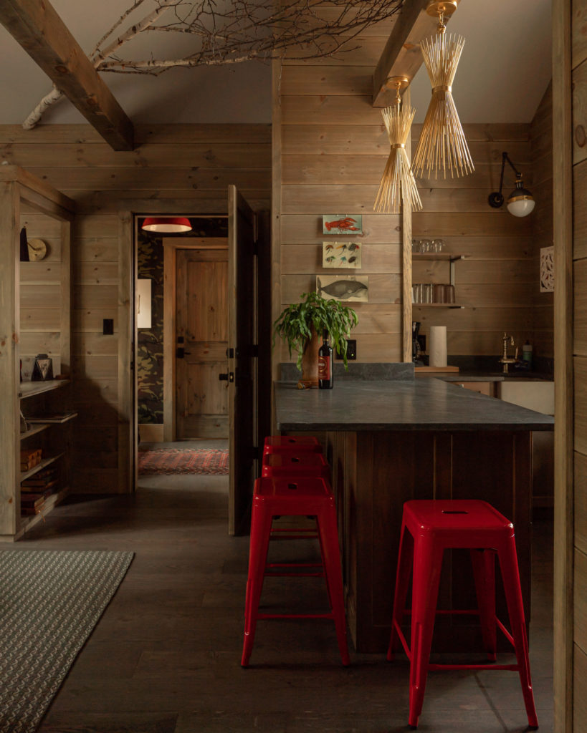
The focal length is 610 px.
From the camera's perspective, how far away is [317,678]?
2.05 m

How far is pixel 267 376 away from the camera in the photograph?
4355 millimetres

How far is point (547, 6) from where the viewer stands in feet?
12.9

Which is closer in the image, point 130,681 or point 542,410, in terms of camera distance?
point 130,681

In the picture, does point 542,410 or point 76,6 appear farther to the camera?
point 542,410

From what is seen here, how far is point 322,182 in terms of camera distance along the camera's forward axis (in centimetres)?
350

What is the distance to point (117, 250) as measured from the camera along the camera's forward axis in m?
4.46

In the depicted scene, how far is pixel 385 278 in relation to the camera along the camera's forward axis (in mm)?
3521

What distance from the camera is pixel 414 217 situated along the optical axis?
4.77m

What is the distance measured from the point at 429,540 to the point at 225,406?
534 centimetres

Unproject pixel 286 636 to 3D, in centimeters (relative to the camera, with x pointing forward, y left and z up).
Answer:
(236, 3, -104)

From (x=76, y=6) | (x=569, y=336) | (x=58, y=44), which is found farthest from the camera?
(x=76, y=6)

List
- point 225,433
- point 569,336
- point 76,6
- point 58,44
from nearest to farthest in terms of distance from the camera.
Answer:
point 569,336, point 58,44, point 76,6, point 225,433

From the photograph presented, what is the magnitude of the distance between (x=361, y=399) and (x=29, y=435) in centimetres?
230

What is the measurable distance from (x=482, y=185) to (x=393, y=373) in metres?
2.10

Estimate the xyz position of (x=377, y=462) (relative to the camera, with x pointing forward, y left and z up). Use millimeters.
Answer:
(2184, -298, -342)

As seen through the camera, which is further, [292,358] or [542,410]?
[542,410]

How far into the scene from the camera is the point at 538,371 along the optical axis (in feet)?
15.4

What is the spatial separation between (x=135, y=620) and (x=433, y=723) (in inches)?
48.6

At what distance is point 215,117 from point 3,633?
11.6ft

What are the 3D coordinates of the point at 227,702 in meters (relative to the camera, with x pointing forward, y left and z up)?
(1.91, 0.21, -1.05)

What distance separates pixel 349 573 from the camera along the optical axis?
243 centimetres

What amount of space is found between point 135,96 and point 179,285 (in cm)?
292
